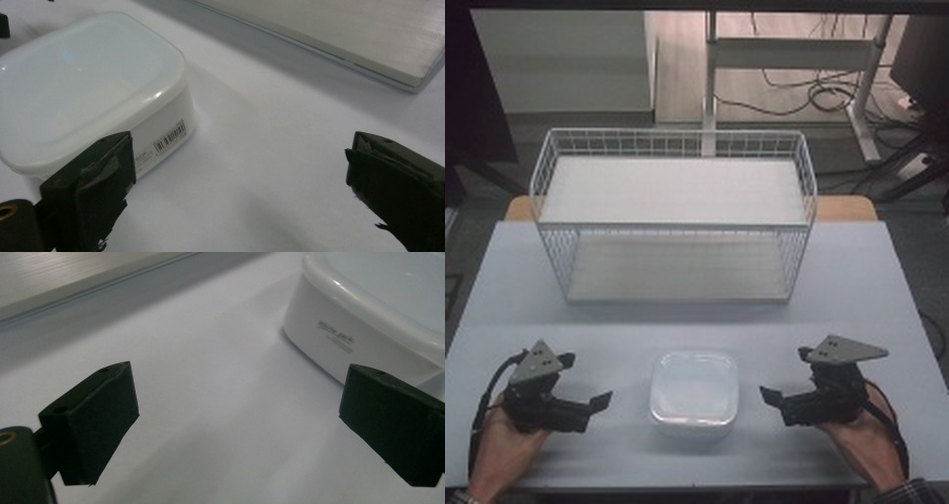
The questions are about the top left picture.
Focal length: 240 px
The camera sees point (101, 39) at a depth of 16.8cm.
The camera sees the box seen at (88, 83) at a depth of 14.7cm.
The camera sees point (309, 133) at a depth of 18.4cm.
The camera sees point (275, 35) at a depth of 25.9cm.
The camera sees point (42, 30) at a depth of 32.0cm.
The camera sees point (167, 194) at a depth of 16.5cm.
